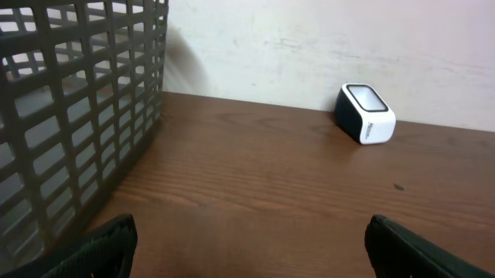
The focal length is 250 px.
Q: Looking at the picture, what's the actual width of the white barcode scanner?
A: about 0.138 m
